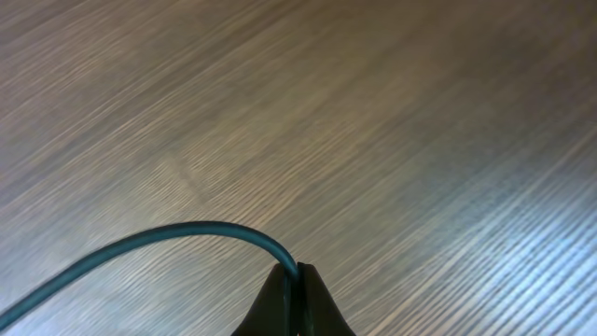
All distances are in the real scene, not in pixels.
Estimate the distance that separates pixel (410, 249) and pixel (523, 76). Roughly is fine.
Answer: 193 millimetres
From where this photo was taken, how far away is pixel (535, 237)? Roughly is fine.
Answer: 253 millimetres
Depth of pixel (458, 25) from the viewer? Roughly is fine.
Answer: 283 millimetres
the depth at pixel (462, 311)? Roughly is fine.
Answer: 243 millimetres
